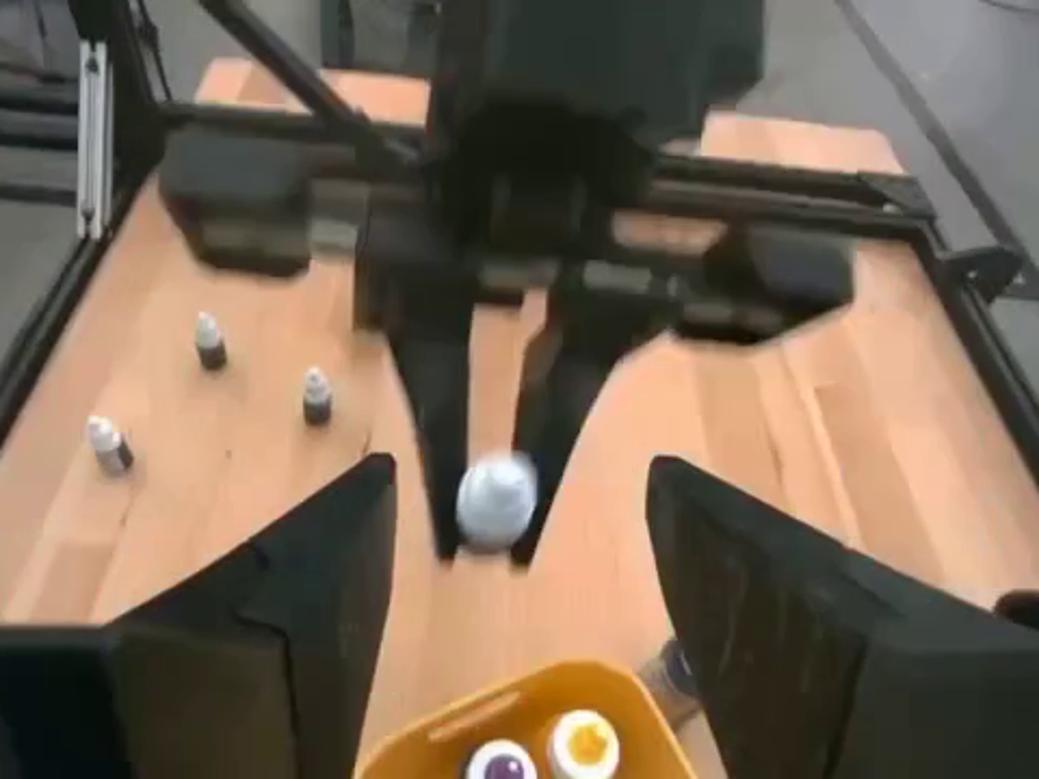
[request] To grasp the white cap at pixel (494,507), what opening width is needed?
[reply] 0.018 m
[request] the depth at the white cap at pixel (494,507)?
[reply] 0.162 m
